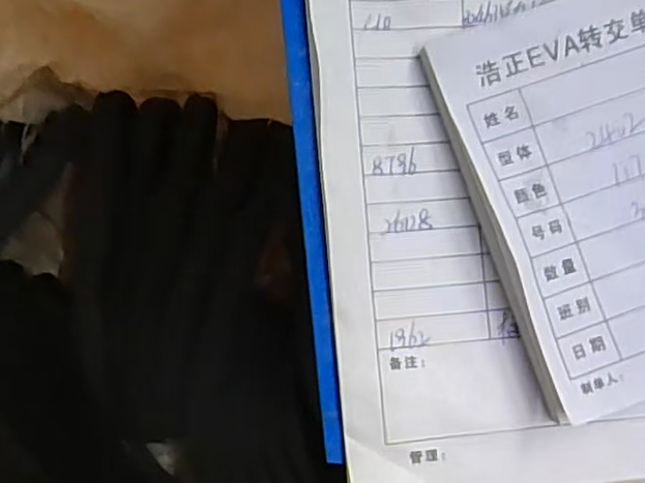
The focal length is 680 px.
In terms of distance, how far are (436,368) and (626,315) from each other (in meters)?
0.061

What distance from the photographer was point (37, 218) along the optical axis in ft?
1.912

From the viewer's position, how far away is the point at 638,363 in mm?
204

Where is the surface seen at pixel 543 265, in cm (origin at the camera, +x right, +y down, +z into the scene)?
(6.8, 0.8, 20.7)

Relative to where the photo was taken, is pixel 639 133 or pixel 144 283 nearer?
pixel 639 133

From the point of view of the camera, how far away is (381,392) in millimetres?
209

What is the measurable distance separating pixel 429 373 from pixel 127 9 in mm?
272

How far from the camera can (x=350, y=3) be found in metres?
0.223

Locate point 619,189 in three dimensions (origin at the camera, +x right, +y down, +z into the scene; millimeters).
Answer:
(95, -16, 216)

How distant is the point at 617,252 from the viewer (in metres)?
0.211

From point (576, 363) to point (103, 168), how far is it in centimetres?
41.3

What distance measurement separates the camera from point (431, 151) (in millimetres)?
222

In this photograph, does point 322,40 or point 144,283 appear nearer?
point 322,40

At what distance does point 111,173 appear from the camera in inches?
20.56

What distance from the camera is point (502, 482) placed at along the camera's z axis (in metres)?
0.211

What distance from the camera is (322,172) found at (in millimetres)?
215

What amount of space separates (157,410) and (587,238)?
0.371 m

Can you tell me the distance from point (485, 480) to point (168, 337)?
1.086ft

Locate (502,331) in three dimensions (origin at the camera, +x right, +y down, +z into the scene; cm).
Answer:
(5.8, 2.9, 21.6)

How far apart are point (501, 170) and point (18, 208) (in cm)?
44.4
